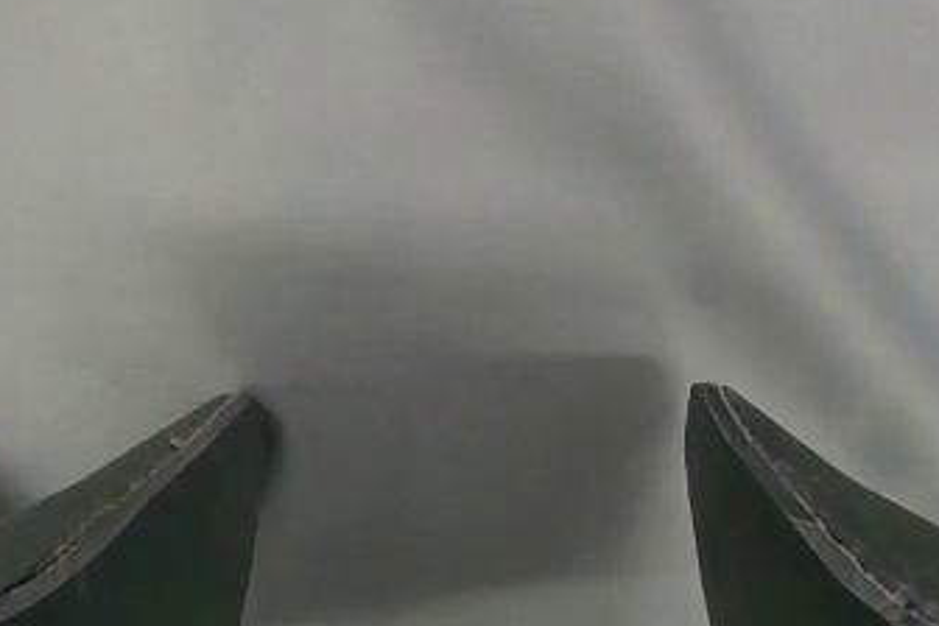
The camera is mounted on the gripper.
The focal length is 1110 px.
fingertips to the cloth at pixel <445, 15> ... 5.5cm
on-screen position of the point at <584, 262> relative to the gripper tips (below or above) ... above
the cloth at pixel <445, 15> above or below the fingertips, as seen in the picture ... above
